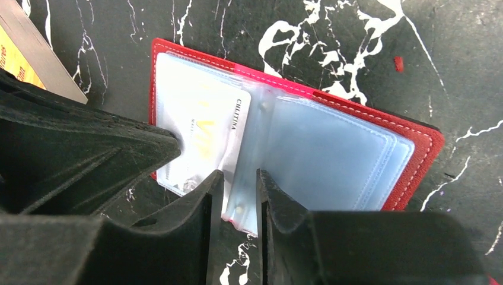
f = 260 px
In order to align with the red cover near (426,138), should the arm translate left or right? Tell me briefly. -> Pretty sure it's right.
